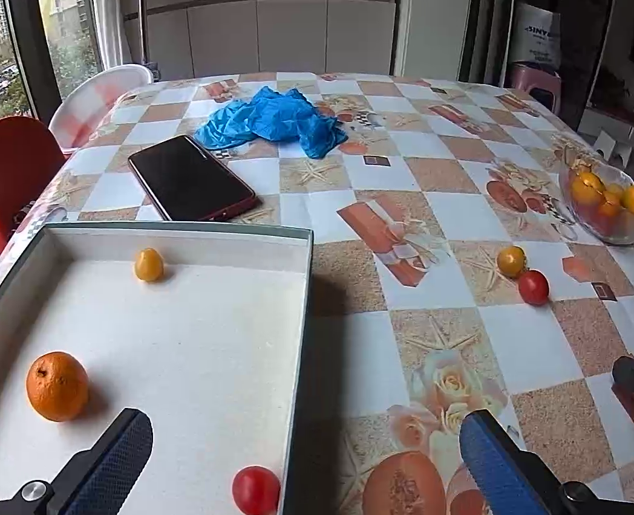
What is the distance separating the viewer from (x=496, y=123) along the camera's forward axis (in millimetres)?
487

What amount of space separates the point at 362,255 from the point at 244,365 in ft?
0.38

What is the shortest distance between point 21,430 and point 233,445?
0.433 ft

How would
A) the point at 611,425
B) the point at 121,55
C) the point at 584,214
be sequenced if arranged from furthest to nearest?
the point at 121,55 → the point at 584,214 → the point at 611,425

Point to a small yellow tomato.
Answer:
[149,265]

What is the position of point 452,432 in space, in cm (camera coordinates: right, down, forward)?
(7.2, 8.9, 17.0)

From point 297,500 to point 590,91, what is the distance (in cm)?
263.4

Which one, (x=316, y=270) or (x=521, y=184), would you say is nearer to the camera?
(x=316, y=270)

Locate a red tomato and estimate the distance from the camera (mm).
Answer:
(255, 491), 130 mm

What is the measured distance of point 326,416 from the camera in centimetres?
17.7

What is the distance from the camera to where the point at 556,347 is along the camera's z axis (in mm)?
209

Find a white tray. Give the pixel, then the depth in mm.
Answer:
(193, 351), 198 mm

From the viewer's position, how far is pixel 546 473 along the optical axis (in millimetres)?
65

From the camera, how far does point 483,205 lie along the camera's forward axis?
0.32 meters

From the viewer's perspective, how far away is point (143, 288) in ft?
0.76

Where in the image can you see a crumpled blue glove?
(275, 119)

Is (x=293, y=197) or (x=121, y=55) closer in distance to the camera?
(x=293, y=197)

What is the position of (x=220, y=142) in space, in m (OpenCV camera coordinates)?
(-0.102, -0.125, 0.379)

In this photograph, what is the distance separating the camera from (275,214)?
0.972 ft

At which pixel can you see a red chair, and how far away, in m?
(6, 170), 0.648 m

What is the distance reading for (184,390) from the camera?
0.589 ft

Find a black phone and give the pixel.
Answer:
(193, 179)

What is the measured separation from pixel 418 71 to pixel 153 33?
1.13m
